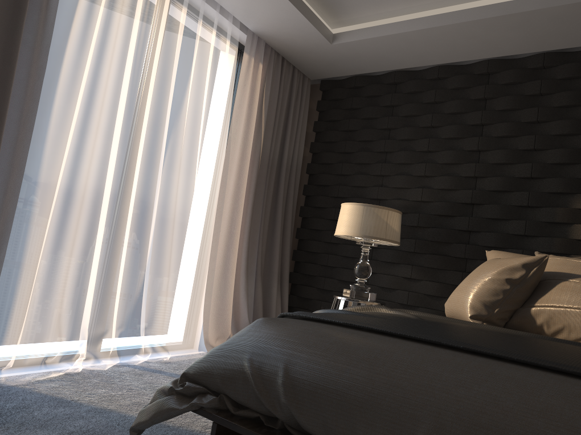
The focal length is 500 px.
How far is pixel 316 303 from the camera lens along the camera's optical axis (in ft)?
13.9

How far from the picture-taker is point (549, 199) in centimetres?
316

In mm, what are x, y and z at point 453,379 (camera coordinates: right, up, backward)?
(432, -432, -1297)

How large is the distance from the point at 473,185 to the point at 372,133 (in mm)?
1009

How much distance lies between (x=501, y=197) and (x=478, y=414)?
2.51m

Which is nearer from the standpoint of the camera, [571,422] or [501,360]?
[571,422]

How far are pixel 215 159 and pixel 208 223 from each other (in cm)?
47

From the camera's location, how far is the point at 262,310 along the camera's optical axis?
167 inches

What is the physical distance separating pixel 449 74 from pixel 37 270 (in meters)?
3.08

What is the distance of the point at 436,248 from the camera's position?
3.64 m

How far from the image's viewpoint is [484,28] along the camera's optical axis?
3.18 metres

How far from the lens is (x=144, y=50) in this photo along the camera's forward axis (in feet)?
10.2

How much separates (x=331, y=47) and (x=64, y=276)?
251 cm

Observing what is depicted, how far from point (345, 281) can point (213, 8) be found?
7.53 ft

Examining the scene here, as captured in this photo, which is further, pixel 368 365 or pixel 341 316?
pixel 341 316

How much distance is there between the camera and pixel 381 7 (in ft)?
11.6

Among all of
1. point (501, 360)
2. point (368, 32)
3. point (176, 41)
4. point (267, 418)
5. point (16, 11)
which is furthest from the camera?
point (368, 32)

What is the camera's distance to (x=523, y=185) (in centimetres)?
329

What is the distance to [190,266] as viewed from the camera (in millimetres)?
3705

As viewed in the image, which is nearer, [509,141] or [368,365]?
[368,365]

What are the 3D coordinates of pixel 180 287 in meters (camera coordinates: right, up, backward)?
(-0.75, -0.49, -3.59)

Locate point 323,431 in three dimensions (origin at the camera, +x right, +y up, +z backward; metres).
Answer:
(0.10, -0.61, -1.43)

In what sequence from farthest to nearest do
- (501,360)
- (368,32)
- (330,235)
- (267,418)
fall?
1. (330,235)
2. (368,32)
3. (267,418)
4. (501,360)
